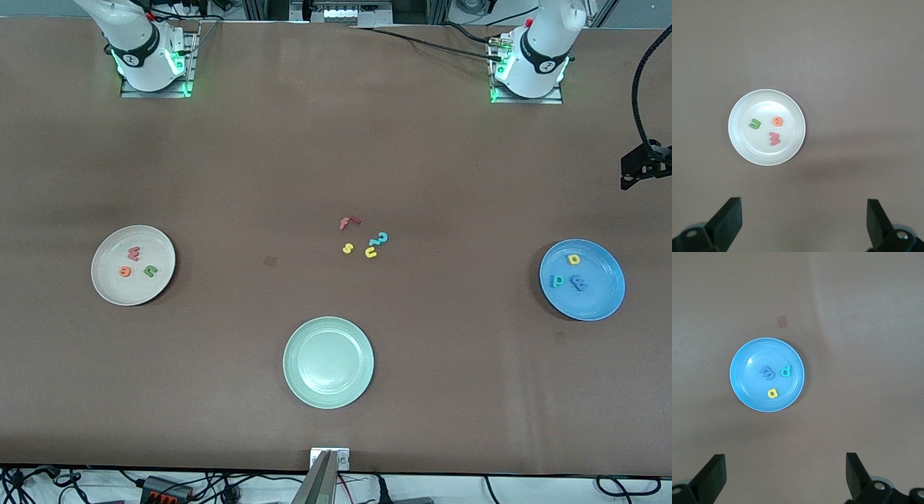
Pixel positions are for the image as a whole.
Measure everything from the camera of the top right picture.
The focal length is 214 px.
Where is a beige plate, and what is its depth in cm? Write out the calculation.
Location: (753, 151)
Opposite edges: (728, 127), (805, 127)
Span in pixels = 805 - 728 = 77 px
Real span: about 19.8 cm
Distance = focal length * real span / span in pixels = 214 * 19.8 / 77 = 55.0 cm
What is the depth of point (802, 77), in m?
0.556
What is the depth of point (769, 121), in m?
0.565
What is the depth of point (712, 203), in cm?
59.5
